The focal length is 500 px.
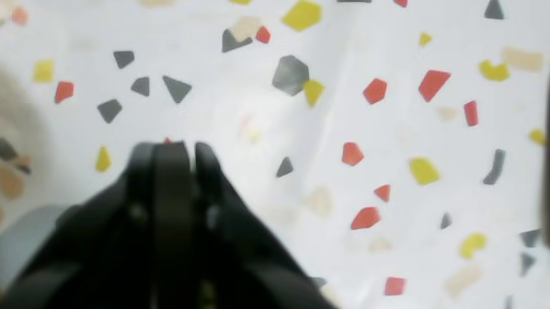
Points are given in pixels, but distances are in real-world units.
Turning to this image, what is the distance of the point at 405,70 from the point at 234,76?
6.6 cm

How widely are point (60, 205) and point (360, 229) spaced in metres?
0.107

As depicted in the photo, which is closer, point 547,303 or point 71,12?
point 71,12

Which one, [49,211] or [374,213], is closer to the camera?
[49,211]

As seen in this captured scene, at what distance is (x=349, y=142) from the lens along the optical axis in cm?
19.4

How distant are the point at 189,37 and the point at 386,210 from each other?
9.5 cm

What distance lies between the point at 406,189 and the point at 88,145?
118 millimetres

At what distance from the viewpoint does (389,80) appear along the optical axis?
20.2 centimetres

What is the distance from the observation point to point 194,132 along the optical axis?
173mm

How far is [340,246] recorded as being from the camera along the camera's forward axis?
0.187 meters

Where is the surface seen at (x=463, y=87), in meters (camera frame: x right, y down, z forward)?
(0.069, -0.024, 0.213)

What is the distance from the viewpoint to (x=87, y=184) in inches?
6.18

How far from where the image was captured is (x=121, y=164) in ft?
0.531

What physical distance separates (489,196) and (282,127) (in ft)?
0.286

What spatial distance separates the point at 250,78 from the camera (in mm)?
183

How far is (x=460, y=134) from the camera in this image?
0.692 feet

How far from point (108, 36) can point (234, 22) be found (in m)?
0.045

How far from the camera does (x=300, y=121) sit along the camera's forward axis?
0.616 feet

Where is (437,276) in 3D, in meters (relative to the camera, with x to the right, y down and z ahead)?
(0.059, 0.046, 0.200)

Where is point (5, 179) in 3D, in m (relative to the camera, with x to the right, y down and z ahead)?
(-0.086, 0.007, 0.147)
